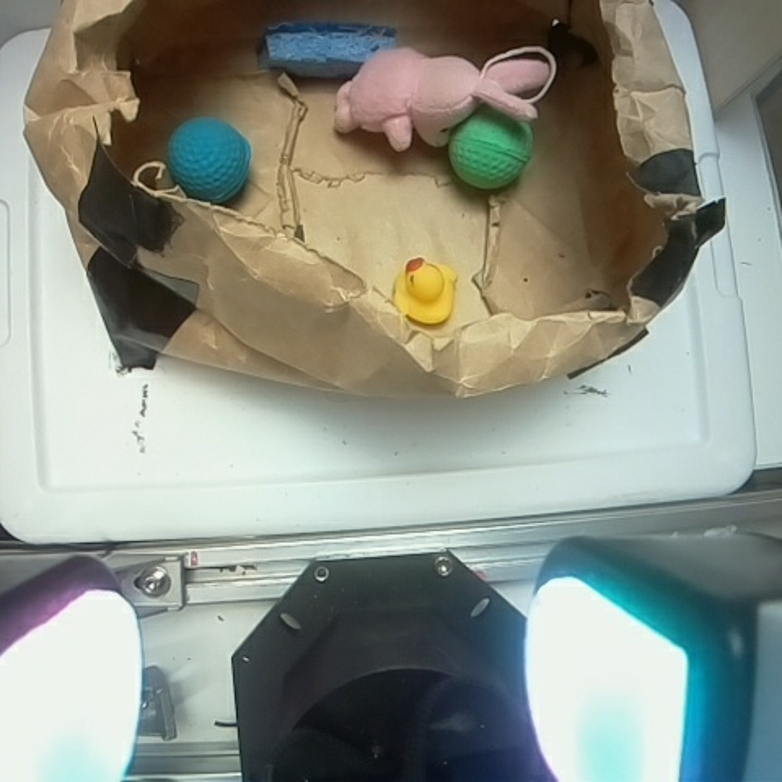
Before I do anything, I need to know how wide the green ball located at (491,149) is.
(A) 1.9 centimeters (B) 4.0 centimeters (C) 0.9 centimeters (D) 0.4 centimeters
(B)
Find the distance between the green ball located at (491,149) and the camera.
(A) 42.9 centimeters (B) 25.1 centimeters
(B)
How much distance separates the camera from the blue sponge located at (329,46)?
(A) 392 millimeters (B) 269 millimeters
(B)
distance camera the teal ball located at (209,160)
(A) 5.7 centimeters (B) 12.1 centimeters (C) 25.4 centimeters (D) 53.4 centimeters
(C)
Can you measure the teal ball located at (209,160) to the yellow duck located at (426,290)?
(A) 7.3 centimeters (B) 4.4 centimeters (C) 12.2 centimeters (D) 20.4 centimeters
(C)
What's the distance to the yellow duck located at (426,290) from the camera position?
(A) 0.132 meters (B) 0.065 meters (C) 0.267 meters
(C)
